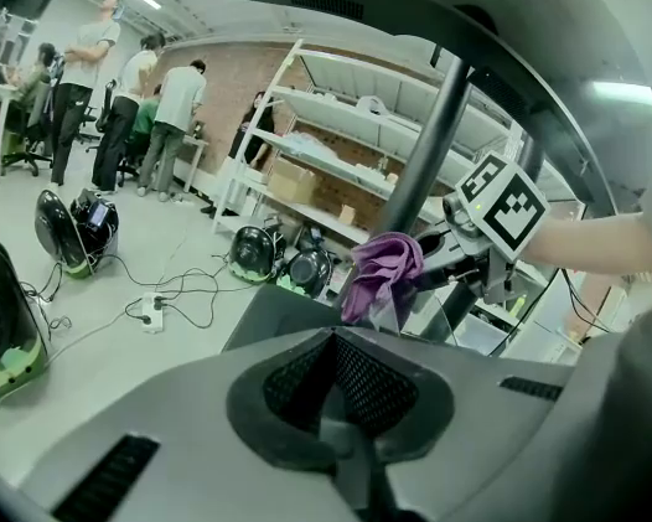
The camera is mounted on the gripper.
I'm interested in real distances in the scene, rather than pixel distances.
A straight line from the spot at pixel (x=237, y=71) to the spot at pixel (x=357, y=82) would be 2.07 meters long.
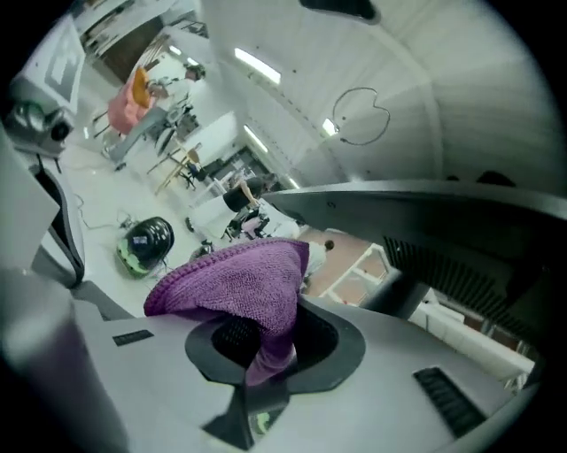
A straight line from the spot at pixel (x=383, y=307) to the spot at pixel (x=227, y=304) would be 0.15 meters long.
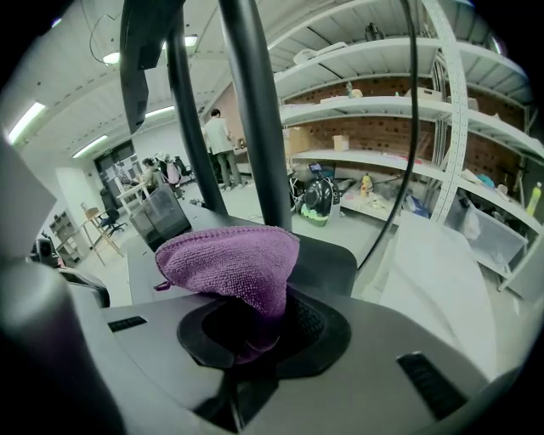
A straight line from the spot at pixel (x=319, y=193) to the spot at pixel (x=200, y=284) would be 1.11 meters long.
